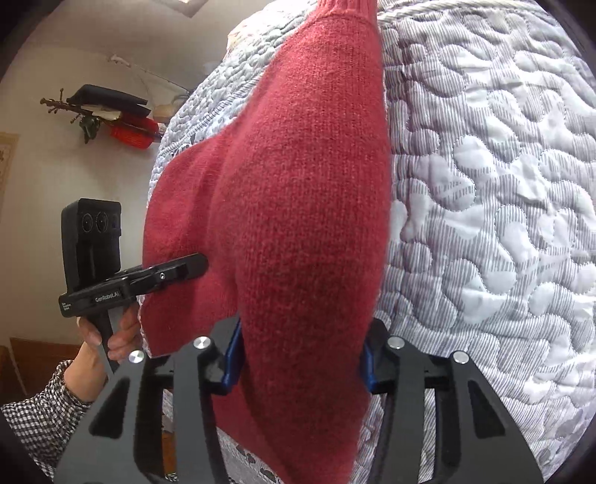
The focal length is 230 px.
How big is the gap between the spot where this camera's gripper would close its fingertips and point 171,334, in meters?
0.113

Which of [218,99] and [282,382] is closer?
[282,382]

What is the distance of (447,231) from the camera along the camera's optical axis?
0.103m

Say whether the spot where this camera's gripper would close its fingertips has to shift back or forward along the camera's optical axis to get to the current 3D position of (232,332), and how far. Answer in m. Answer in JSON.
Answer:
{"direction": "back", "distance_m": 0.040}

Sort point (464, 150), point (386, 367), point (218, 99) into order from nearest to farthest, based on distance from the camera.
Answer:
point (386, 367), point (464, 150), point (218, 99)

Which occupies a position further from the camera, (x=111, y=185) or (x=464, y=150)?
(x=111, y=185)

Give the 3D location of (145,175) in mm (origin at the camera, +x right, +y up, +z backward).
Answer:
(-1427, 637, -1711)

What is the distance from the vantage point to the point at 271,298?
0.079 metres

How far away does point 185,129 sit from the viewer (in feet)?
1.145

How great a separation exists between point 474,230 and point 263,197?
4.05 inches

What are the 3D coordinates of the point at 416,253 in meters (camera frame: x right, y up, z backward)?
(0.065, -0.005, -0.116)

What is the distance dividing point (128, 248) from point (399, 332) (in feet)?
7.238

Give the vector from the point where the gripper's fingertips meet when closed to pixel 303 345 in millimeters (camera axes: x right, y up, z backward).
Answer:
(0, 0, 52)

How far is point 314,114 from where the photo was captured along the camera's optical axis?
0.081m

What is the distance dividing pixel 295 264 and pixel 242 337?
42 millimetres

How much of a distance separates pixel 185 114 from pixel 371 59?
16.06 inches

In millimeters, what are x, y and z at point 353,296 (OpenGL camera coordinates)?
(19, -18, -78)

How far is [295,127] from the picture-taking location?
8.2 centimetres

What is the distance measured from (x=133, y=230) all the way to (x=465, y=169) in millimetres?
2242

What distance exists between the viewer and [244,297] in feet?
0.275

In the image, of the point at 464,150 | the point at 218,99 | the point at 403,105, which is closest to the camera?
the point at 464,150

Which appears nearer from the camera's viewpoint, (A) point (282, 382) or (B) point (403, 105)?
(A) point (282, 382)

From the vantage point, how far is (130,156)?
153.4 cm

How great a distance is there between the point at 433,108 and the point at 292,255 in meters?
0.118

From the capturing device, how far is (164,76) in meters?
1.533

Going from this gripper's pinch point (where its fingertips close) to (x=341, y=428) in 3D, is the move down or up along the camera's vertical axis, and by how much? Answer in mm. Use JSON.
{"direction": "down", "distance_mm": 48}

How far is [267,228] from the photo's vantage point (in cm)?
8.0
